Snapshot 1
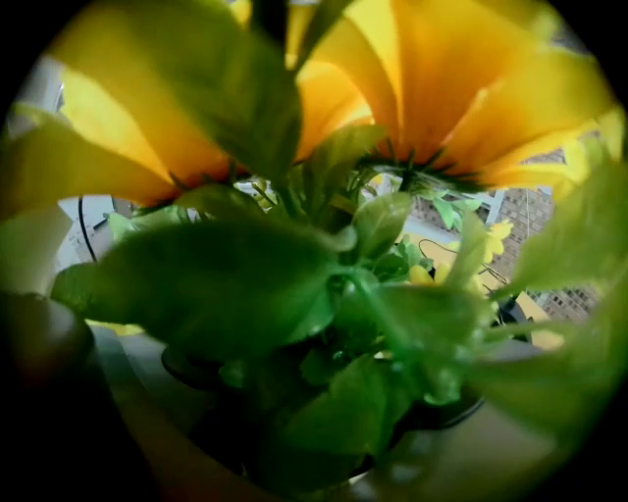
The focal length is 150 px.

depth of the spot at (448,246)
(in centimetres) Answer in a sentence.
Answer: I'd estimate 43.1 centimetres.
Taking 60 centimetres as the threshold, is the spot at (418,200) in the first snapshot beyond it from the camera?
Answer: yep
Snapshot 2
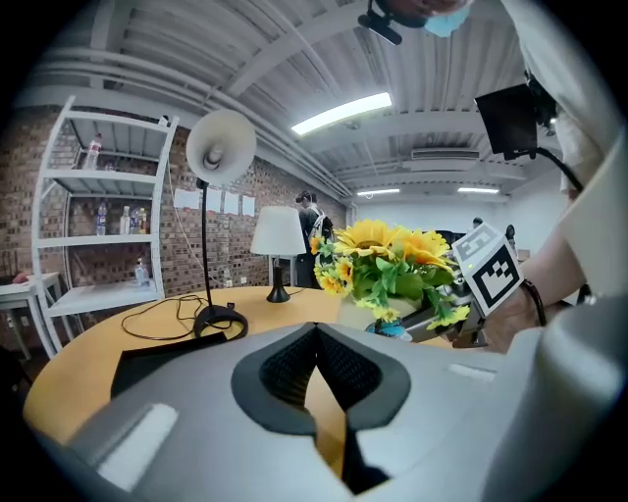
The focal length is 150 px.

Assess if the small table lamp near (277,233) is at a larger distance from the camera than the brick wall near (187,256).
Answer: nope
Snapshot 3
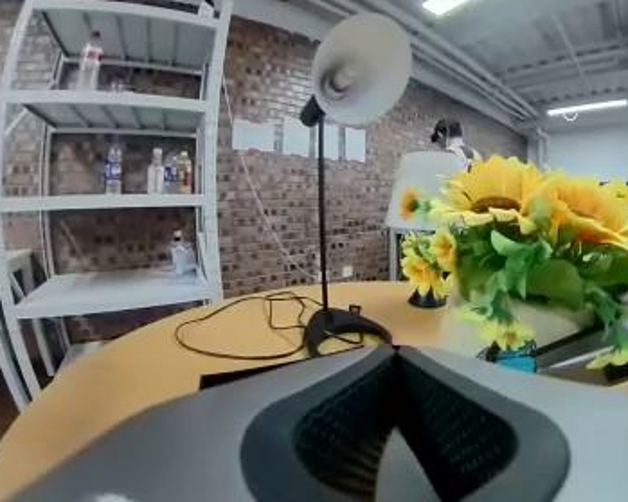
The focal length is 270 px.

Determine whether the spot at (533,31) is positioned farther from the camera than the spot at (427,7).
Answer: yep
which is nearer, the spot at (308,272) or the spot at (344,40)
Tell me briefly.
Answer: The spot at (344,40).
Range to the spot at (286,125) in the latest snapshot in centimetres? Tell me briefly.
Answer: Estimated at 193.4 centimetres.
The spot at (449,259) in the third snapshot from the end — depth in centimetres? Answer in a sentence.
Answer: The depth is 34.3 centimetres.
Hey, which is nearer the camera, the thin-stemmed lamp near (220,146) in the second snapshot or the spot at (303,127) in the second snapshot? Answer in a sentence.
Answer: The thin-stemmed lamp near (220,146) in the second snapshot is nearer the lens.
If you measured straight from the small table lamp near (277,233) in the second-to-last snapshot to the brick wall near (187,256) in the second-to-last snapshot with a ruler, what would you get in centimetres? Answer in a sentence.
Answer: I get 160.0 centimetres.
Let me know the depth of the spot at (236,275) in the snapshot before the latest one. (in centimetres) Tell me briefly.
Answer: Close to 197.1 centimetres.
